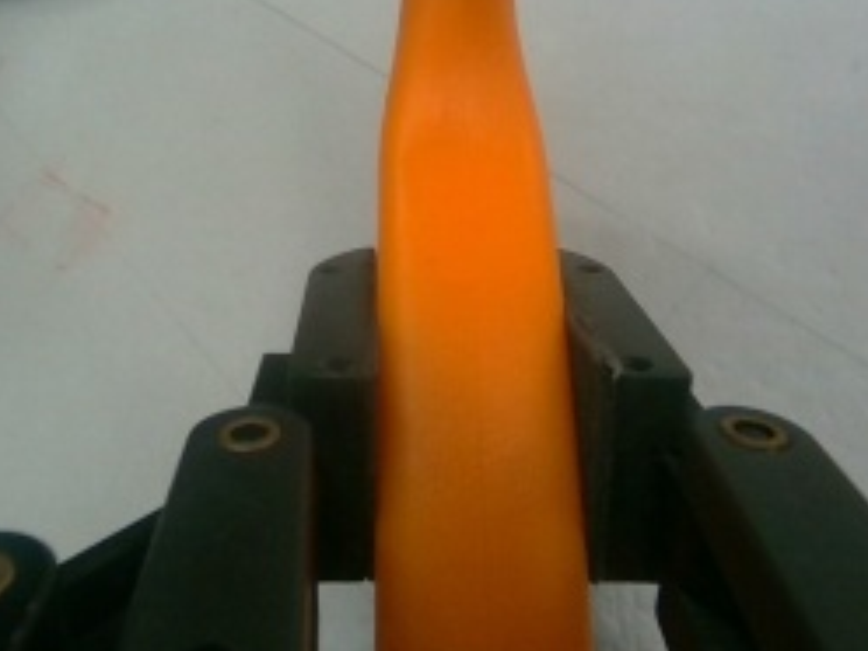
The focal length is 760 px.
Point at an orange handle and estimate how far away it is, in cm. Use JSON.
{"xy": [477, 565], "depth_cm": 7.4}
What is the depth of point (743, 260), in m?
0.160
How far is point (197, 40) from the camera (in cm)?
26.2
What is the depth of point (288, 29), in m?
0.247
